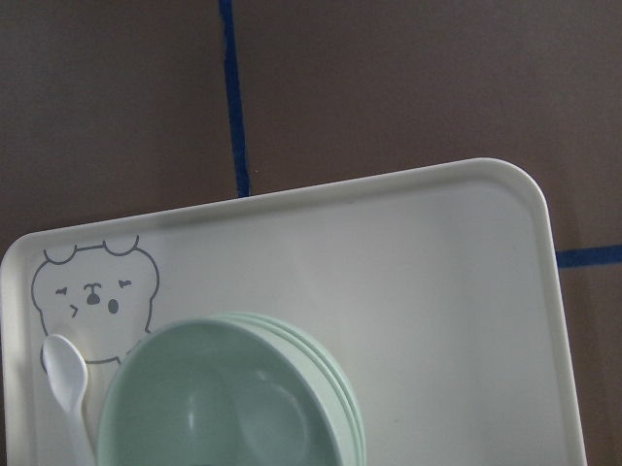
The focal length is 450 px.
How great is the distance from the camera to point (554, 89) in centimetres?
25.7

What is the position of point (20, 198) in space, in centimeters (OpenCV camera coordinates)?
(-23.2, -2.6, 35.6)

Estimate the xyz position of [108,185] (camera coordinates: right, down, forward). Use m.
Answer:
(-0.152, -0.034, 0.334)

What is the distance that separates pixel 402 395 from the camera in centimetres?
26.6

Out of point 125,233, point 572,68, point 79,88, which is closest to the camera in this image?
point 572,68

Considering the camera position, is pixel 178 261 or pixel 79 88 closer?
pixel 178 261

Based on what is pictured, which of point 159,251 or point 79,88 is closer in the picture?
point 159,251

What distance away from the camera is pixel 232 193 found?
1.007 ft

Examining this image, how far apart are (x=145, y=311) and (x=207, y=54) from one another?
0.19 meters

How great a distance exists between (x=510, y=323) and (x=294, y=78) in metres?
0.20

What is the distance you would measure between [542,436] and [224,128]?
0.888 feet

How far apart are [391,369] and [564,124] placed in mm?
173

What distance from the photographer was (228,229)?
0.30m

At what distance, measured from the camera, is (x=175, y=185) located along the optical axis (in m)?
0.32

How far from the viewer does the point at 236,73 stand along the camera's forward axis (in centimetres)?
31.2

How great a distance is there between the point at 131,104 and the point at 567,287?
0.32m

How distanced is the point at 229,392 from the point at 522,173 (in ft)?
0.71

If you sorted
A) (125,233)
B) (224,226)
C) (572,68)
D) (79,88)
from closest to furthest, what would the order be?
(572,68) → (224,226) → (125,233) → (79,88)

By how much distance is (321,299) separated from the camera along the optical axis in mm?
284

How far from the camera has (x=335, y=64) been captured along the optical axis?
29.3 cm

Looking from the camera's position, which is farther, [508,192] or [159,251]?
[159,251]

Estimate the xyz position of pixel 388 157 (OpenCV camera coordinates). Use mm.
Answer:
(47, -46, 280)

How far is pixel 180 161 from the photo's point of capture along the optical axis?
0.32 m
